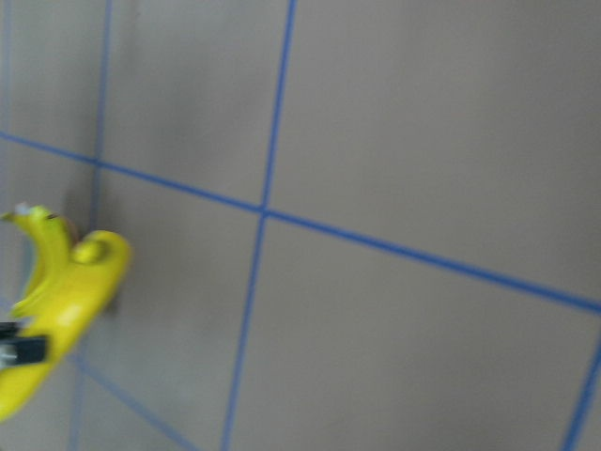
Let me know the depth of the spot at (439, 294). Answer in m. 0.418
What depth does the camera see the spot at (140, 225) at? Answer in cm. 50.9
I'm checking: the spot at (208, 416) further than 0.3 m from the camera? yep
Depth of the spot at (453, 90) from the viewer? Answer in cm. 43.3
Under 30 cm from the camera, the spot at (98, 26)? nope
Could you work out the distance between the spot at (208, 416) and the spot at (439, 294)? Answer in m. 0.277
